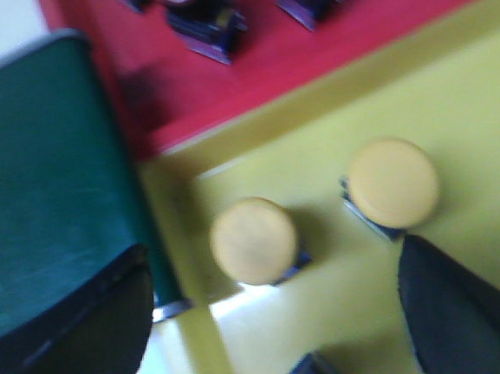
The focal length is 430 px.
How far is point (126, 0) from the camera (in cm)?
29.2
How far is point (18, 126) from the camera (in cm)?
22.5
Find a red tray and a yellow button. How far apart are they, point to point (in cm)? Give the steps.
Red tray: at (172, 93), depth ~ 29.3 cm
Yellow button: at (253, 235), depth ~ 18.8 cm
Offset across the image ~ 9.9 cm
Depth offset = 29.3 - 18.8 = 10.5 cm
Straight-line distance = sqrt(offset across the image**2 + depth offset**2) = sqrt(9.9**2 + 10.5**2) = 14.4 cm
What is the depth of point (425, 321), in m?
0.099
